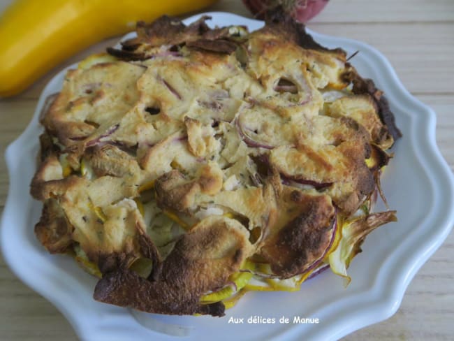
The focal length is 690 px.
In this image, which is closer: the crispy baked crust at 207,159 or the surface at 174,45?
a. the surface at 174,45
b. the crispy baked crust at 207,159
b.
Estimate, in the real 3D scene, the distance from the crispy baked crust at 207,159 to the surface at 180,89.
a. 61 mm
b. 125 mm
a.
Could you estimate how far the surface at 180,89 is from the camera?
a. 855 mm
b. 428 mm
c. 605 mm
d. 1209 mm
b.
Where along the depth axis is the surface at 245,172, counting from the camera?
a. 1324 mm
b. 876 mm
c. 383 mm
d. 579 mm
c.
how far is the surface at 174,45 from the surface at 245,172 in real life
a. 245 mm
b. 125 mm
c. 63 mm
b.
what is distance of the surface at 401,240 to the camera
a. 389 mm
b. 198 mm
a.
